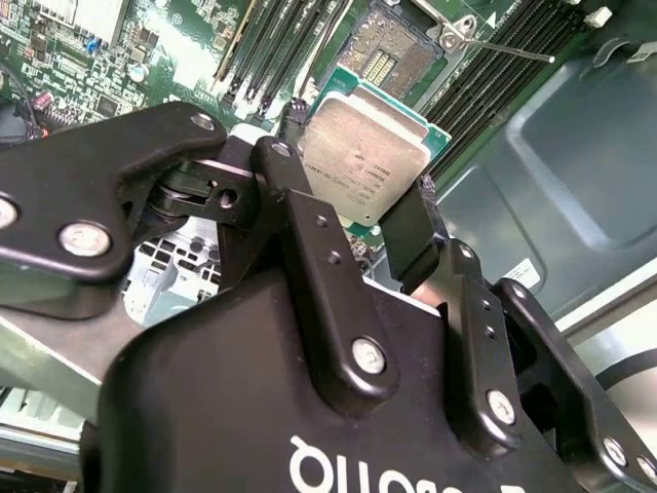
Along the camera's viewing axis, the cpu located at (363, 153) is 143 mm out.
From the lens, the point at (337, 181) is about 150 mm away.
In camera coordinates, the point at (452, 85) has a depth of 248 mm.
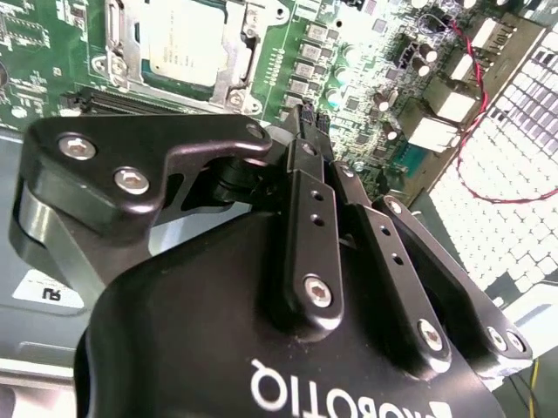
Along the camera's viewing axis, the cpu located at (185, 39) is 185 mm out.
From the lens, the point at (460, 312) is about 99 mm away.
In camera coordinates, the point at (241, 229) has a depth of 86 mm.
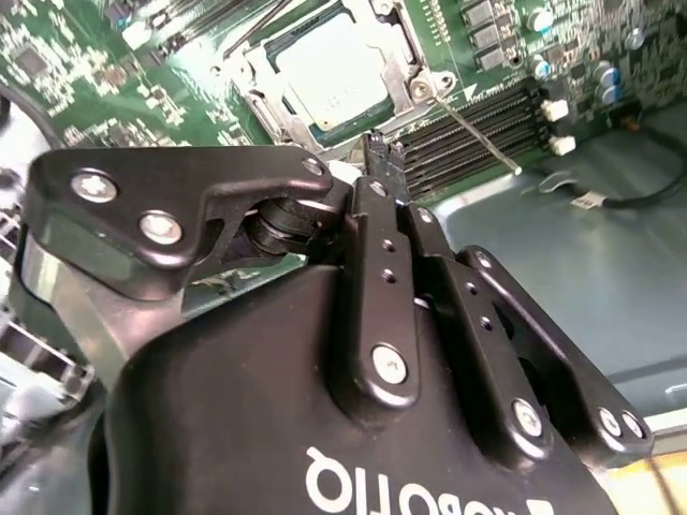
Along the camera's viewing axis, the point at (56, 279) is 73 mm out.
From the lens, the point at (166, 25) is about 182 mm away.
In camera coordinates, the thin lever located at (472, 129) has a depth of 217 mm.
